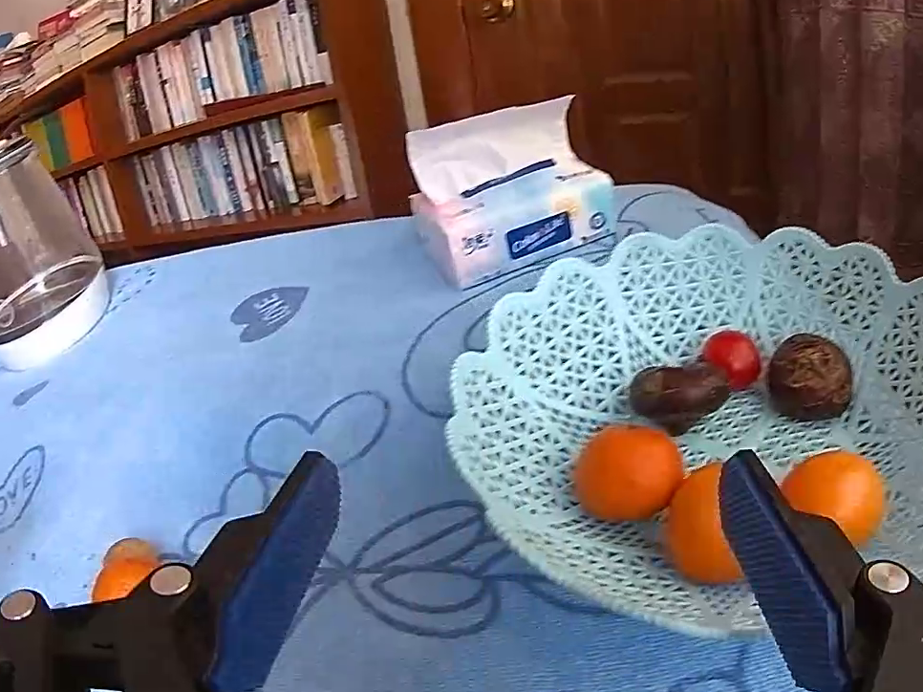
Question: Could you tell me how far apart the fruit seen at (692, 527) and the orange seen at (628, 471) really are?
Answer: I get 0.030 metres.

Question: How much jaw opening does the orange seen at (628, 471) require?
Answer: Somewhere near 0.038 metres.

Question: I'd like the distance from the camera to the orange seen at (628, 471).
Answer: Estimated at 0.187 metres.

